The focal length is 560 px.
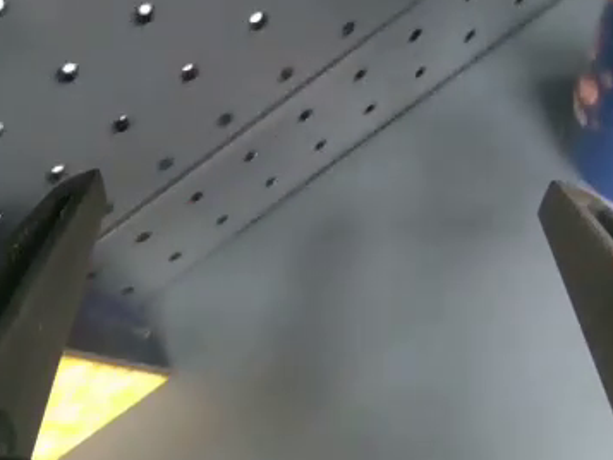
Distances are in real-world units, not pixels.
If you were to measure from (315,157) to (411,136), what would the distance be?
43 millimetres

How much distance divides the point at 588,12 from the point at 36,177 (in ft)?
0.77

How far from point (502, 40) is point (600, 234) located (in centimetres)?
16.9

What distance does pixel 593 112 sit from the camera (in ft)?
0.68

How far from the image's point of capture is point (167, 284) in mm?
240

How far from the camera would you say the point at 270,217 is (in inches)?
9.59

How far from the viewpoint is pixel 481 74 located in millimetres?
247

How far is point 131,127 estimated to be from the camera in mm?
172

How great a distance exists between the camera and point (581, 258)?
0.368 feet

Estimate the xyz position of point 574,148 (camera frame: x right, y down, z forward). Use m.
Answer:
(0.105, -0.032, 0.226)

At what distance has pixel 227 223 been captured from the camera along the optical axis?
0.24 meters

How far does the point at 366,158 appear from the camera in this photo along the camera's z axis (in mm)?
243

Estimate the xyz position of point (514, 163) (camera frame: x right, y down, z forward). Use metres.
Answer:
(0.084, -0.027, 0.232)

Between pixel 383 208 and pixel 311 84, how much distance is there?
0.202 ft

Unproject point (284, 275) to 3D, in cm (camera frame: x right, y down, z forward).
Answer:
(-1.0, 1.9, 23.4)

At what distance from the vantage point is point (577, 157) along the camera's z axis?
22.4 cm
